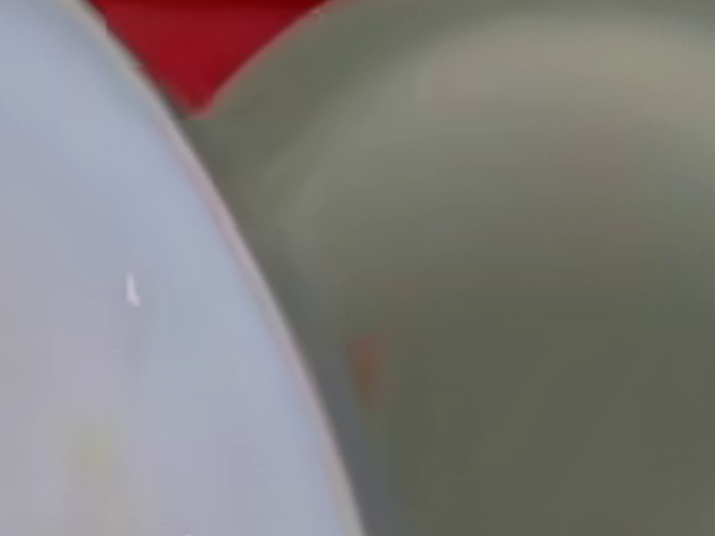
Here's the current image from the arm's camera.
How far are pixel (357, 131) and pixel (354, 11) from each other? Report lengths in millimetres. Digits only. 23
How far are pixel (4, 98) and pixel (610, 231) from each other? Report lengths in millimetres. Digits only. 112
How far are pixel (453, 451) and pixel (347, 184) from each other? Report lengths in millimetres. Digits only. 55
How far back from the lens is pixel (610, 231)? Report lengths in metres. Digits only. 0.198
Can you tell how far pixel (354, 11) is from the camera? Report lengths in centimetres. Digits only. 20.3
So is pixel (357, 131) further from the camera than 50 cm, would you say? no
